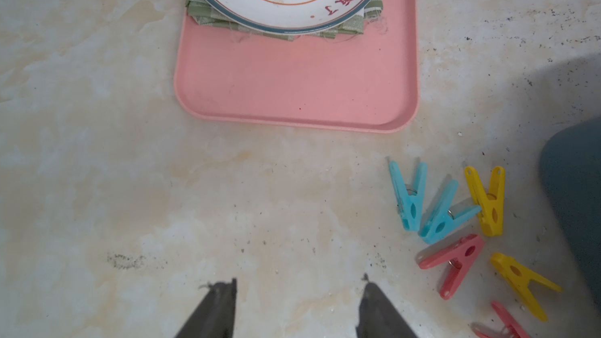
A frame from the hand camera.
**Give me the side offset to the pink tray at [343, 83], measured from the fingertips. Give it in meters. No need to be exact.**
right: 0.05

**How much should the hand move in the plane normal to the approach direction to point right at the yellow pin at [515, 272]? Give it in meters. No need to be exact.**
right: 0.19 / down: 0.10

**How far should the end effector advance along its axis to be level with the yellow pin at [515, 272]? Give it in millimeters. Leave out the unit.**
86

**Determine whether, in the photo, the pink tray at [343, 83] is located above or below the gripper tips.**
above

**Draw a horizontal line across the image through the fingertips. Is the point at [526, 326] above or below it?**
below

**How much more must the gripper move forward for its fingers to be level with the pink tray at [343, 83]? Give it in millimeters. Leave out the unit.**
183

